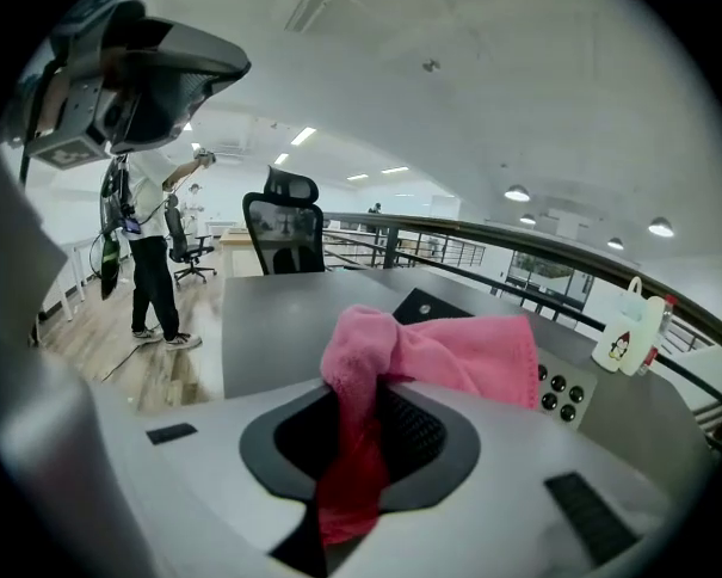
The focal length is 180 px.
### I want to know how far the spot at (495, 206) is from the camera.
Its depth is about 4.87 m.

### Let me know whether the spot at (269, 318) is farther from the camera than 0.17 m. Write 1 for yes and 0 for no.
1

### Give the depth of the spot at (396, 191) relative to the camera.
5.75 m or so.

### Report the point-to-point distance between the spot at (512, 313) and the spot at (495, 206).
Close to 6.63 m.

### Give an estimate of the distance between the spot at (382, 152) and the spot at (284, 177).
About 2.51 m apart.

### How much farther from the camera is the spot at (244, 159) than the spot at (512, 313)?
The spot at (244, 159) is 4.45 m farther back.

